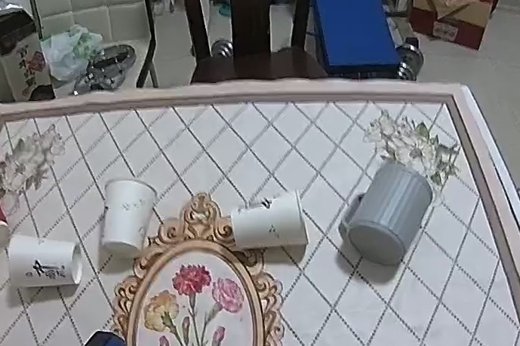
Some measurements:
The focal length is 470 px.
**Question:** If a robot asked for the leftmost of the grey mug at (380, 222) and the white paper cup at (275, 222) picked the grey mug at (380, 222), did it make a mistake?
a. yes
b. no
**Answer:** a

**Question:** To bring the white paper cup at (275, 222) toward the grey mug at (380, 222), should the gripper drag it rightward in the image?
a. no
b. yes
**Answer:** b

